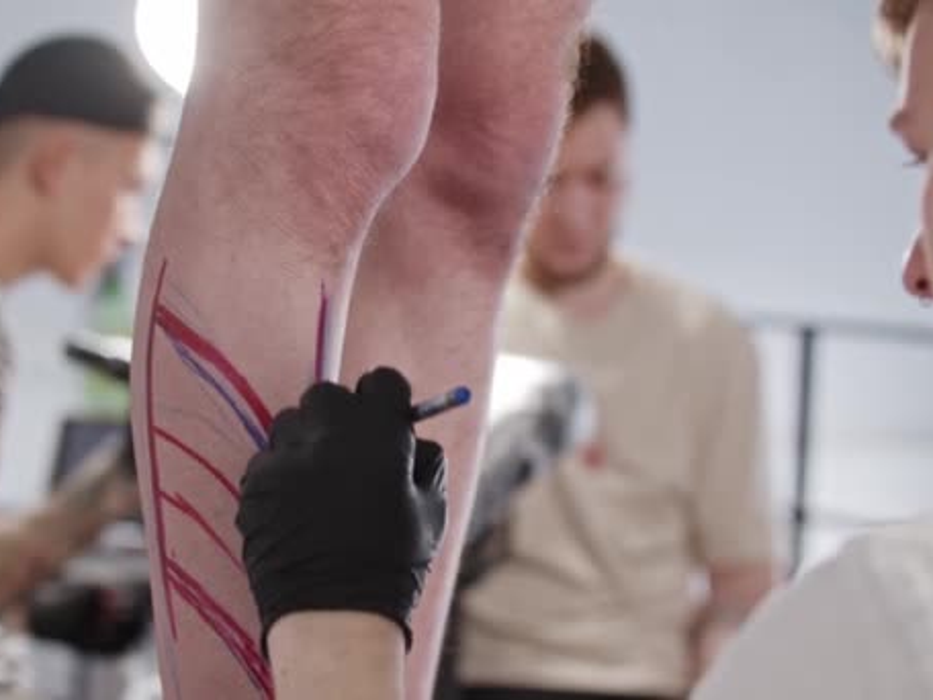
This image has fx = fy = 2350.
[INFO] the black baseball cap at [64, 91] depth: 237.3 cm
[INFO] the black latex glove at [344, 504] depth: 131.3 cm
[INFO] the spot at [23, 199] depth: 235.1 cm
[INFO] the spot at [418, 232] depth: 152.2 cm
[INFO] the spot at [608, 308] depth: 256.7 cm
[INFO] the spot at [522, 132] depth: 152.0 cm
